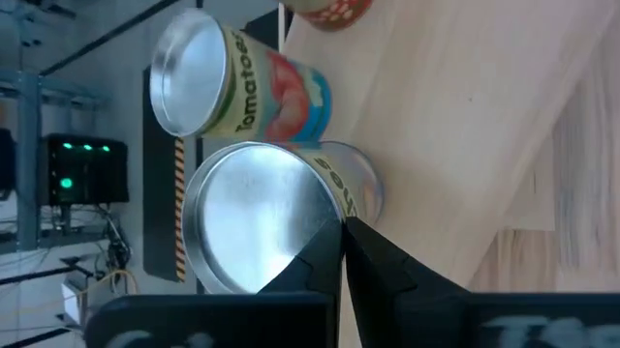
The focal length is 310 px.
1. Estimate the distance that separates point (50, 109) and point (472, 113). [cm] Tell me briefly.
Around 361 cm.
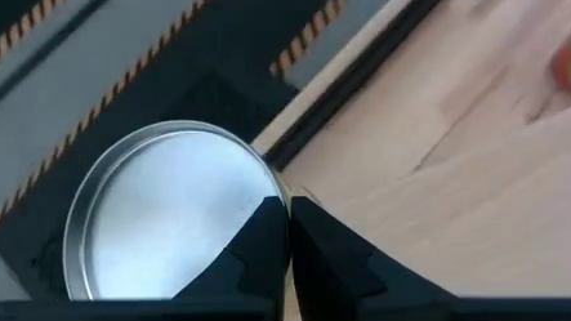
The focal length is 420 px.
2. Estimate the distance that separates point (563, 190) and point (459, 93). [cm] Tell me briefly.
Around 21 cm.
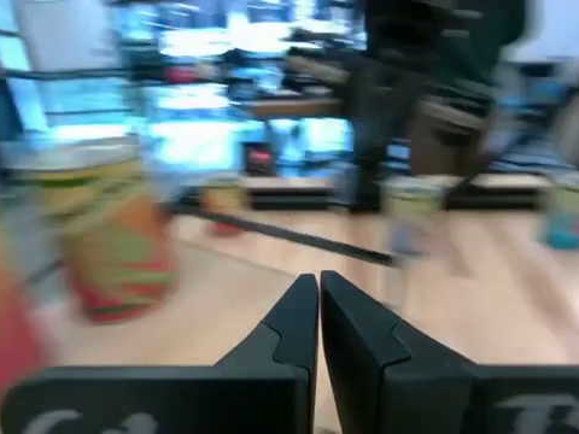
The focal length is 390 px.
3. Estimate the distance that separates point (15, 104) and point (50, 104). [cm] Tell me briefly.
Around 61 cm.
